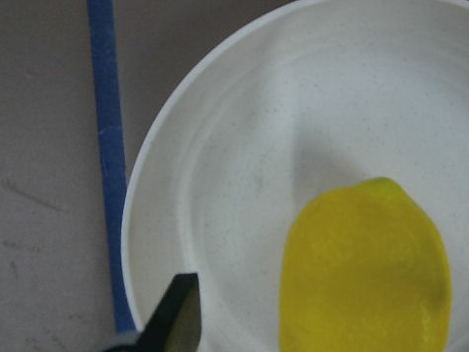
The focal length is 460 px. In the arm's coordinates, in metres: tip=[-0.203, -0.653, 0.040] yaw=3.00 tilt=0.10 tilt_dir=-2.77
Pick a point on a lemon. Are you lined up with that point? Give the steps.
Lemon: at (368, 264)
Going straight down, the gripper lands at: (328, 262)
Error right in the image ≈ 0.015 m
Error up in the image ≈ -0.001 m
Image right, in the arm's axes = (cos(yaw), sin(yaw)) = (cos(3.00), sin(3.00)) = (-0.990, 0.141)
Image up, in the arm's axes = (-sin(yaw), cos(yaw)) = (-0.141, -0.990)
Move = error right * image right + error up * image up = 0.015 * (-0.990, 0.141) + (-0.001) * (-0.141, -0.990) = (-0.015, 0.003) m
Goal = tip + move = (-0.203, -0.653) + (-0.015, 0.003) = (-0.218, -0.650) m
Length of the move = sqrt((-0.015)^2 + 0.003^2) = 0.015 m
Lined up (within 0.02 m)? 0.015 < 0.02, so yes
